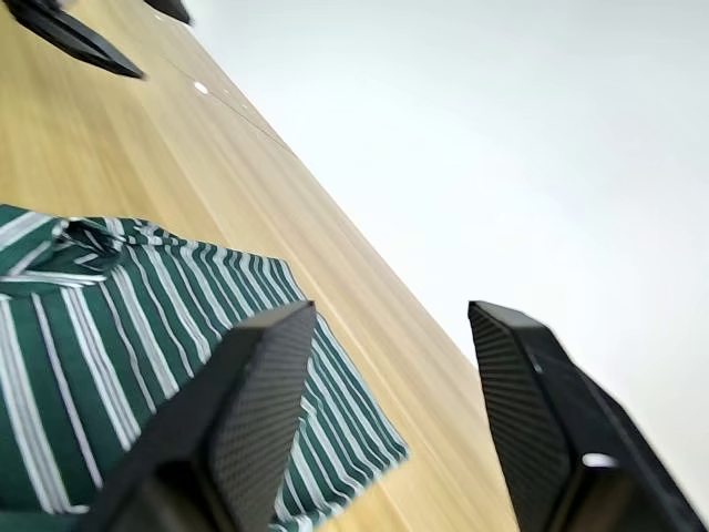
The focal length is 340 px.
What depth does the camera see point [59, 203] at?
26.6 cm
the depth at point [146, 191]?
34.7 cm
Find the distance between point [540, 340] and the camera.
6.9 cm
Kindly provide the distance between point [540, 340] and point [218, 499].
6.7 cm
Could you estimate how far point [670, 327] is from the camera?
55.3 cm
Please verify whether the lens is less than 40 cm from point [164, 357].
Yes
What's the z-distance of point [218, 499] from the camera?
5.7 cm
